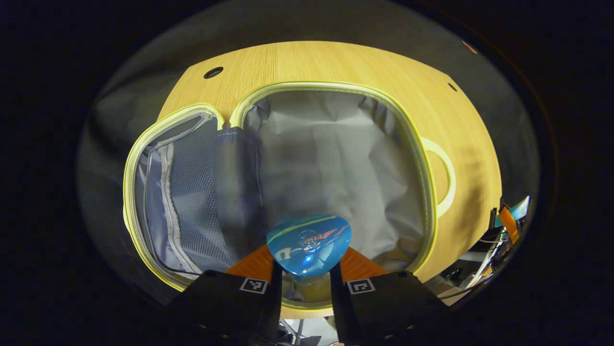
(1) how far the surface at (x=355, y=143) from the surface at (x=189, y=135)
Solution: ~24.8 centimeters
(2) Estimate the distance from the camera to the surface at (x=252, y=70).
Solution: ~24.8 centimeters
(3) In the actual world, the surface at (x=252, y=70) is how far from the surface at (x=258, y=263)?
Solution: ~37.8 centimeters
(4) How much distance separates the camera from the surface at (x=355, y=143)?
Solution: ~21.4 centimeters
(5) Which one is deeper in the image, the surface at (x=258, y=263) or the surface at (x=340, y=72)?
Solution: the surface at (x=340, y=72)
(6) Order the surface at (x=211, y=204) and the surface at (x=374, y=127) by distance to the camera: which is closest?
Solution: the surface at (x=211, y=204)
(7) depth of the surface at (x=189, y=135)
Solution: ~17.0 centimeters
